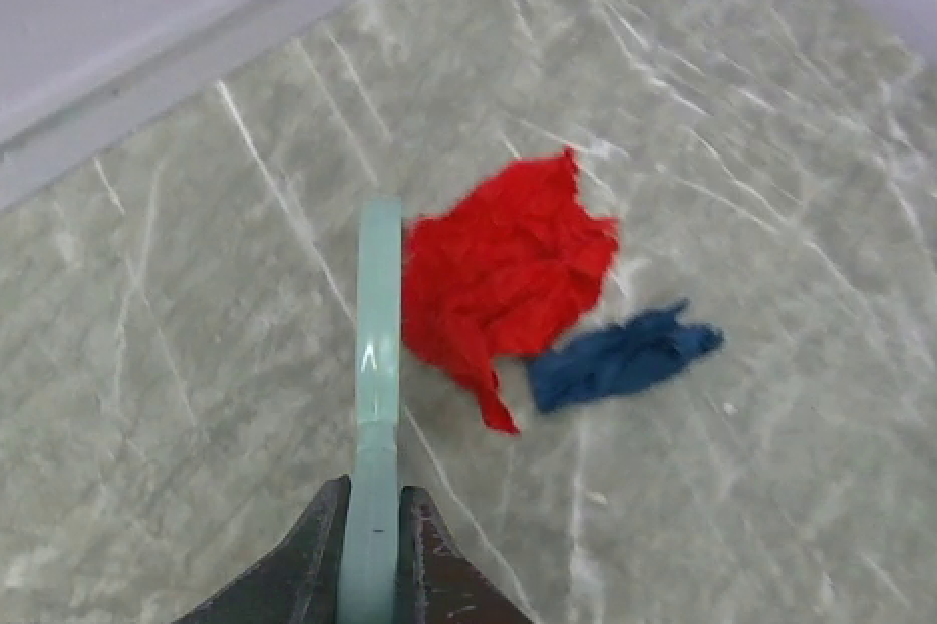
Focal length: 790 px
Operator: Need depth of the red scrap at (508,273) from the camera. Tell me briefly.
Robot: In camera coordinates, the red scrap at (508,273) has a depth of 13 inches.
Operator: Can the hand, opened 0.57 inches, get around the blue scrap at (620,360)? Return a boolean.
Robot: False
